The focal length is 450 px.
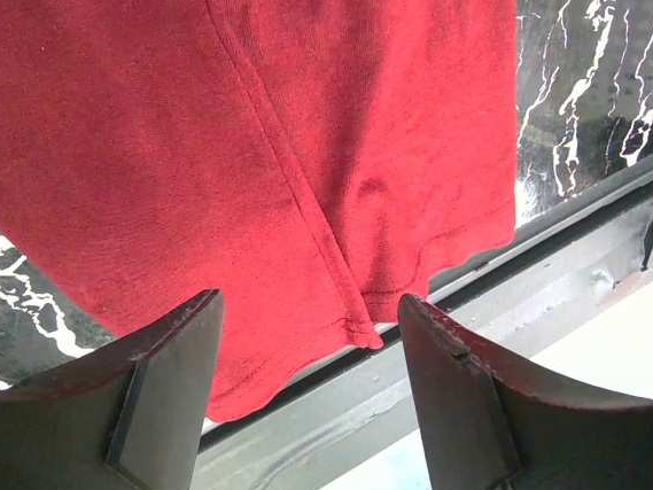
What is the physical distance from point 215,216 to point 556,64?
187mm

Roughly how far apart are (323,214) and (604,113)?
189mm

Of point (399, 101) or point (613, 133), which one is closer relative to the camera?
point (399, 101)

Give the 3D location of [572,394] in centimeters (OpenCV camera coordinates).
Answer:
(3.8, 2.3, 7.0)

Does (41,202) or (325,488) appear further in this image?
(325,488)

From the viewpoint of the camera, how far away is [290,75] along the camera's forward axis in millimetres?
165

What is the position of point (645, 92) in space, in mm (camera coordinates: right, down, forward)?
(194, -93, 273)

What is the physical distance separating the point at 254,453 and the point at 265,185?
19.5 centimetres

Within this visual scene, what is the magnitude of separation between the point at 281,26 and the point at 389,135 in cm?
6.7

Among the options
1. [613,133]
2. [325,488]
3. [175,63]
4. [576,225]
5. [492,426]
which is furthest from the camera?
[325,488]

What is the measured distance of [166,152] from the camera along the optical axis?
158 mm

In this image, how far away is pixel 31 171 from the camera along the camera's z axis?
14.3cm

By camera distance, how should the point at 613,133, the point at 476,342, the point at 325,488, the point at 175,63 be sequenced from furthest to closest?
the point at 325,488
the point at 613,133
the point at 175,63
the point at 476,342

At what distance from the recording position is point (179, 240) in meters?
0.18

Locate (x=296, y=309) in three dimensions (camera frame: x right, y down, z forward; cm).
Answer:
(-1.5, 3.2, 22.6)

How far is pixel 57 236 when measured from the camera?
15.9 centimetres

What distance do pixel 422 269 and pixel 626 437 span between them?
202 millimetres

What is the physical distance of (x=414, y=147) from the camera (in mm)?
209

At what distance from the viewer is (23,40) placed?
0.12 metres

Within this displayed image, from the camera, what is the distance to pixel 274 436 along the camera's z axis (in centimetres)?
28.9

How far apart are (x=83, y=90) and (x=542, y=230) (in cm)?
28.4

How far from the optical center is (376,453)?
0.36 metres

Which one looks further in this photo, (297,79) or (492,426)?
(297,79)
